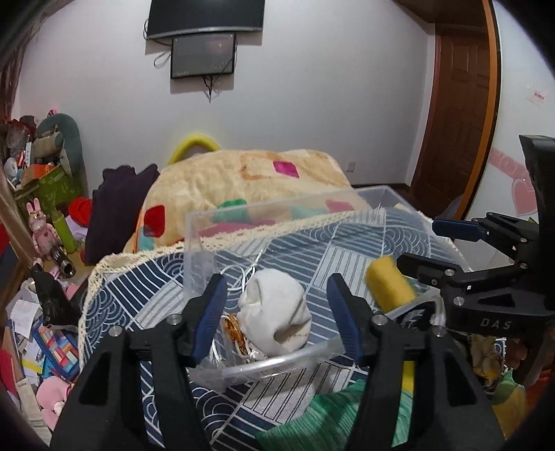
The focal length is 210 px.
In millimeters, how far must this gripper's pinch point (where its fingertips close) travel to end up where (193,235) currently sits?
103

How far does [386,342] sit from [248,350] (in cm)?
10.7

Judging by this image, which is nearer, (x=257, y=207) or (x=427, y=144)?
(x=257, y=207)

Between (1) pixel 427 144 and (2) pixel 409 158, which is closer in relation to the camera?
(1) pixel 427 144

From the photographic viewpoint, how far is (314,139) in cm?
155.7

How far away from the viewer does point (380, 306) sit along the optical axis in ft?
0.630

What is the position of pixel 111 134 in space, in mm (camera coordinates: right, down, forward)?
(-1140, -616, 1035)

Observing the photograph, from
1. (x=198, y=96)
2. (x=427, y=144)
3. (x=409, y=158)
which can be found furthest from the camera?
(x=409, y=158)

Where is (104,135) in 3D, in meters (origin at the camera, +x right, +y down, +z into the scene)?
(-1.198, -0.615, 1.010)

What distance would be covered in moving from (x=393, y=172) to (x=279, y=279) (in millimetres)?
2284

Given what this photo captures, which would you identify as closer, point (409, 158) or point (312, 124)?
point (312, 124)

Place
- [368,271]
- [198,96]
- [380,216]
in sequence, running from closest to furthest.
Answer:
[368,271] < [380,216] < [198,96]

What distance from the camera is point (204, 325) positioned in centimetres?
7.3

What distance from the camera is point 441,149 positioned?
155.8 centimetres

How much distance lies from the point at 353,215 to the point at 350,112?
1.564 metres

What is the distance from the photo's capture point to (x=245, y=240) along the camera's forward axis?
258mm

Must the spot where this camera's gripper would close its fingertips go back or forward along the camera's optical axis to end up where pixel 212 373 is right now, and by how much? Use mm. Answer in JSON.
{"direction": "back", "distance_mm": 37}

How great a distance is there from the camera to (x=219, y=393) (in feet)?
0.443

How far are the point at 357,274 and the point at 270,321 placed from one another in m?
0.144

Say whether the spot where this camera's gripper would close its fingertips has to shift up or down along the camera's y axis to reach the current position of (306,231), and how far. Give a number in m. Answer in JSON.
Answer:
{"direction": "up", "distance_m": 0.024}

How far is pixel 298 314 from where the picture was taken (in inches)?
6.25

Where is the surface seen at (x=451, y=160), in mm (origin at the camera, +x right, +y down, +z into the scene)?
(1652, -612, 1471)

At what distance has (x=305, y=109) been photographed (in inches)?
54.61

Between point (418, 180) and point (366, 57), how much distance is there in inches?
55.28

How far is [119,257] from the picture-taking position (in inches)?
9.64

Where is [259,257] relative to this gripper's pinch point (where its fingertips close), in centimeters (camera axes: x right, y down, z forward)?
(-2.2, 0.6, 13.0)

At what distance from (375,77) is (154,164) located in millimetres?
1748
